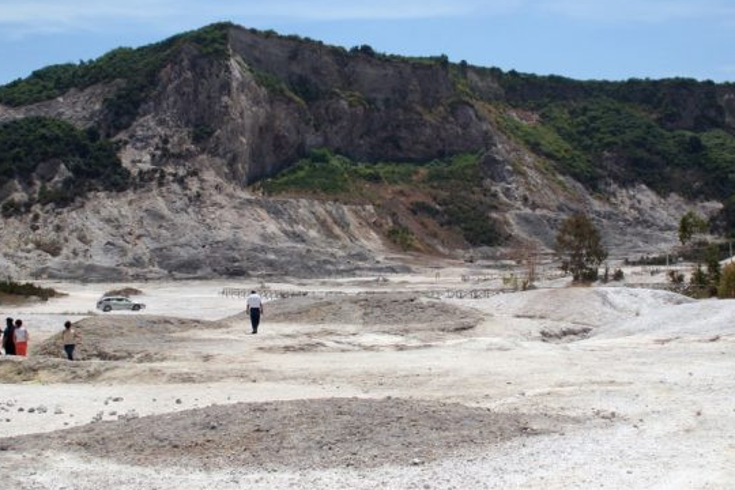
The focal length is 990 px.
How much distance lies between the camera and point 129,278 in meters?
72.1

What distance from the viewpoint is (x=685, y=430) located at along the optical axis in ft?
48.3

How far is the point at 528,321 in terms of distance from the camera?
109 ft

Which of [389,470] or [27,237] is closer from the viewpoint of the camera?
[389,470]

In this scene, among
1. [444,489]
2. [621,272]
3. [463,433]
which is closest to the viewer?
[444,489]

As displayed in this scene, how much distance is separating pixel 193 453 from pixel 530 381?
364 inches

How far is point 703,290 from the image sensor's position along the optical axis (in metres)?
48.1

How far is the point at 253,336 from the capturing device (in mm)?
29884

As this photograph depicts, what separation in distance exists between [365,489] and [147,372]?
1174 centimetres

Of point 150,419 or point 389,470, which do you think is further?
point 150,419

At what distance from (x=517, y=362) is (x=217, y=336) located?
34.9 ft

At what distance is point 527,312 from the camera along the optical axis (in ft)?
117

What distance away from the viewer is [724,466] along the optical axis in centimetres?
1232

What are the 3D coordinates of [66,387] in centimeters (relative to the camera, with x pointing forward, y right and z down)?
(2059, -632, 298)

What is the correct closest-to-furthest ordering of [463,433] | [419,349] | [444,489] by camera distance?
[444,489]
[463,433]
[419,349]

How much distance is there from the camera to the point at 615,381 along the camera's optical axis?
65.0ft

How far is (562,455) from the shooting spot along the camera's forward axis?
12965 mm

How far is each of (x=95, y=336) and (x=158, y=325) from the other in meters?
4.03

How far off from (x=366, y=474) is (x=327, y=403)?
3.81 metres

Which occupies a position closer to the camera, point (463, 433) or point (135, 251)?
point (463, 433)

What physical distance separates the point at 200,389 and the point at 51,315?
21.2 m

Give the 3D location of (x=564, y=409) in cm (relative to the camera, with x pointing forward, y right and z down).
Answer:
(1686, 335, 279)

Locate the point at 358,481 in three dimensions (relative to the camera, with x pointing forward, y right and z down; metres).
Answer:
(11.83, -0.11, 2.83)
